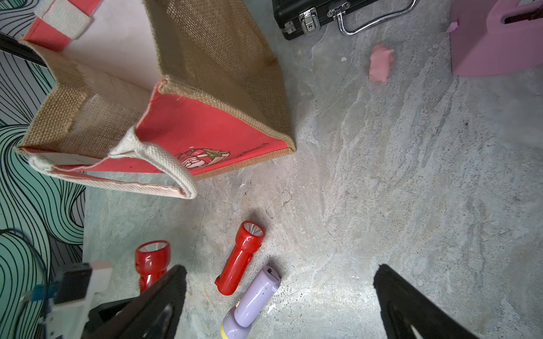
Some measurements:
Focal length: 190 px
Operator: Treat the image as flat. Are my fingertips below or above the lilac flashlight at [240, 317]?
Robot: above
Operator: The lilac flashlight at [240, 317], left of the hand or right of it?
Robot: left
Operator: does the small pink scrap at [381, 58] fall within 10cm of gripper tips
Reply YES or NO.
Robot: NO
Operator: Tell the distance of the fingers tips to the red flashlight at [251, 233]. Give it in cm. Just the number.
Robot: 21.9
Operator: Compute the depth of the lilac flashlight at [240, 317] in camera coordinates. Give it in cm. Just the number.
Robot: 29.9
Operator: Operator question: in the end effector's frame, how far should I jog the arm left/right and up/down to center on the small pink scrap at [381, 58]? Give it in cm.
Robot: 14.7 right; 9.7 up
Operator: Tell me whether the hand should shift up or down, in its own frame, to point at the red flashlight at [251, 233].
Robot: down
